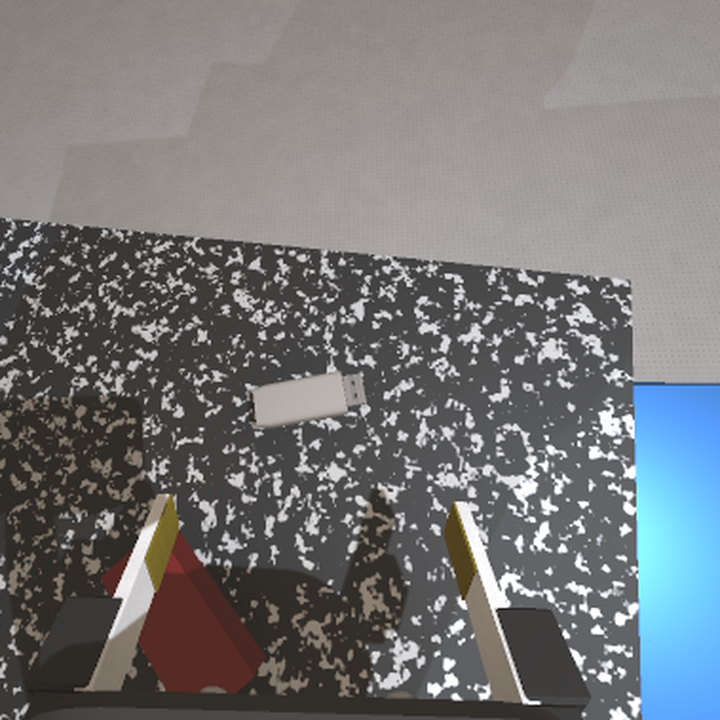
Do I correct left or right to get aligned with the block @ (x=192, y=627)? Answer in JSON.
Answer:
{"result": "left"}
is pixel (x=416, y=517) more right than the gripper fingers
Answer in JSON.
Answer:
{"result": true}
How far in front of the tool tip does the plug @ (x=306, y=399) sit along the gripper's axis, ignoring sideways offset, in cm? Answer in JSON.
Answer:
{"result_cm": 6.1}
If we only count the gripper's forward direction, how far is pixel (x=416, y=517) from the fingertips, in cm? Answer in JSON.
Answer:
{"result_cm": 2.6}
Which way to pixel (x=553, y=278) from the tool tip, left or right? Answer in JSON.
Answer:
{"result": "right"}
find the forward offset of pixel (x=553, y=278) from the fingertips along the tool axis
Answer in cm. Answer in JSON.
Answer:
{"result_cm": 10.5}
